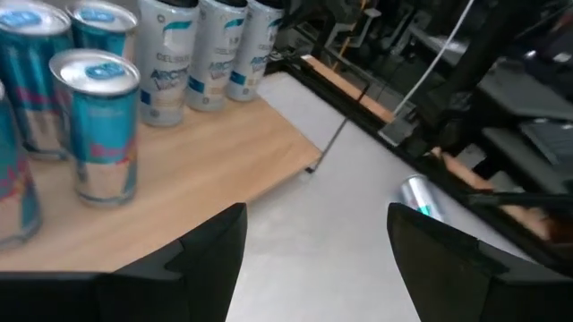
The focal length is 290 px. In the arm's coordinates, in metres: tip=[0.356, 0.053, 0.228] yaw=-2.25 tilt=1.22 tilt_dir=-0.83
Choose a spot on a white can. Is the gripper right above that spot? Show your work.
White can: pixel (221, 22)
Spot straight below the gripper: below the image
Offset right in the image ≈ -0.077 m
Offset up in the image ≈ 0.281 m
Image right, in the arm's axes = (cos(yaw), sin(yaw)) = (cos(-2.25), sin(-2.25)) = (-0.628, -0.778)
Image up, in the arm's axes = (-sin(yaw), cos(yaw)) = (0.778, -0.628)
Move = offset right · image right + offset up · image up = -0.077 · (-0.628, -0.778) + 0.281 · (0.778, -0.628) = (0.267, -0.117) m
New position = tip + move = (0.356, 0.053) + (0.267, -0.117) = (0.623, -0.064) m
Distance to move = √(0.267² + (-0.117)²) = 0.292 m
Lined up (within 0.02 m)? 0.292 ≥ 0.02, so no
